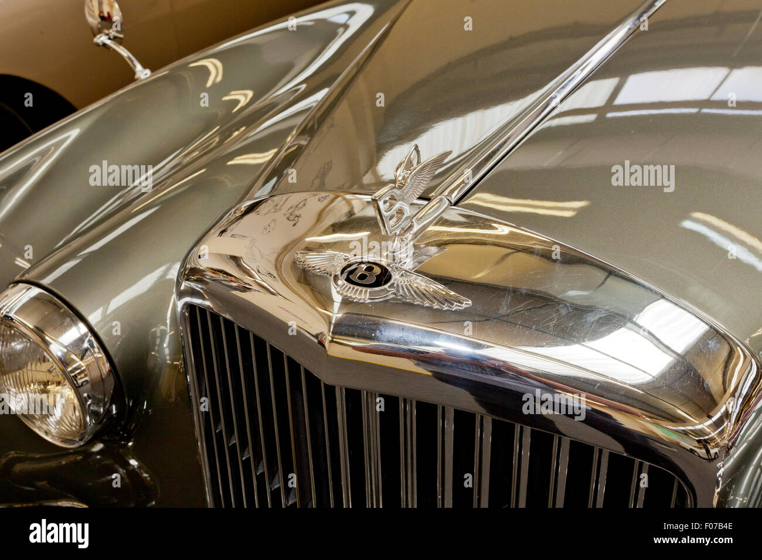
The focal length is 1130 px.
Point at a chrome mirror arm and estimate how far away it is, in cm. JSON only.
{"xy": [124, 54], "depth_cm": 172.2}
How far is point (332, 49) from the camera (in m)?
1.735
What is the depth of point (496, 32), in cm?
141.9
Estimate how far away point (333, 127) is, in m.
1.374
